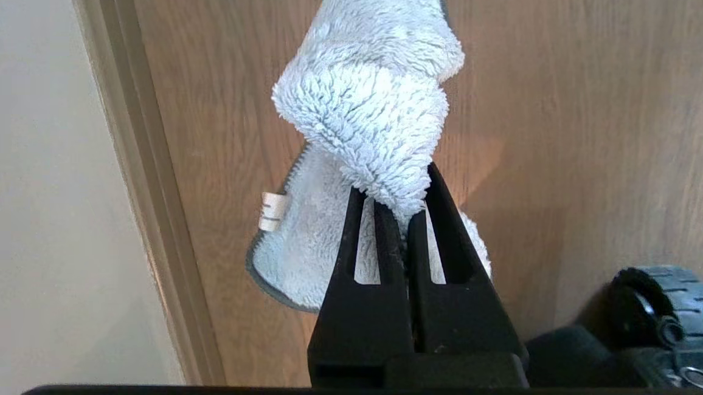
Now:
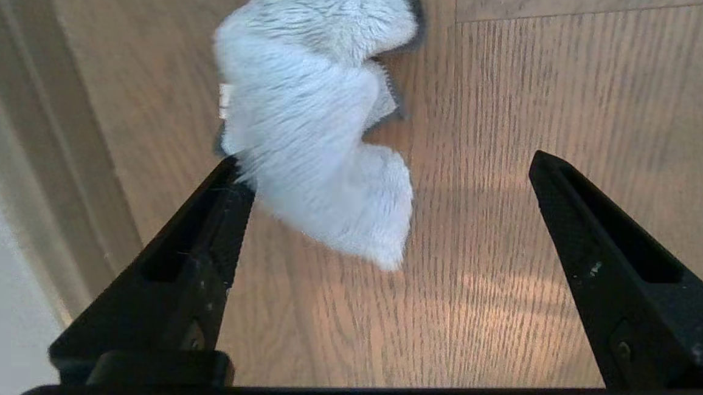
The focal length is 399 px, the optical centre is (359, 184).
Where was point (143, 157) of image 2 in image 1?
[167, 38]
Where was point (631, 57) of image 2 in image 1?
out of view
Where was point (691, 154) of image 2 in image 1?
[486, 14]
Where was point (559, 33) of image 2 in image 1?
out of view
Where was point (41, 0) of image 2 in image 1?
out of view
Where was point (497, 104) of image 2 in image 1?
out of view
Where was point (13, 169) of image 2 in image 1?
[98, 21]
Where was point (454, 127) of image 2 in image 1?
hidden
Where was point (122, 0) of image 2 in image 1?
out of view
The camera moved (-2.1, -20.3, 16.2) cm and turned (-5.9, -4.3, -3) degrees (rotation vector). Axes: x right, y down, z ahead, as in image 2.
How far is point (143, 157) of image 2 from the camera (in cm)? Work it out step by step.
Match in image 1: (167, 38)
Lens distortion: small
Corrected for the turn = (167, 38) rotated by (5.9, 4.3, 3) degrees = (204, -14)
Disparity in y = -14 - 157 = -171 px
Pixels from centre = -14 - 184 = -198 px
Depth = (focal length * move down - pixels from centre * move ahead) / disparity = (399 * (-20.3) - (-198) * 16.2) / (-171) = (-8099.7 - (-3207.6)) / (-171) = -4892.1 / (-171) = 28.6 cm
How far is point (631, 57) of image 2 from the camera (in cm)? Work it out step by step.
Match in image 1: out of view, so can't triangulate
Depth by eye ≈ 21.8 cm
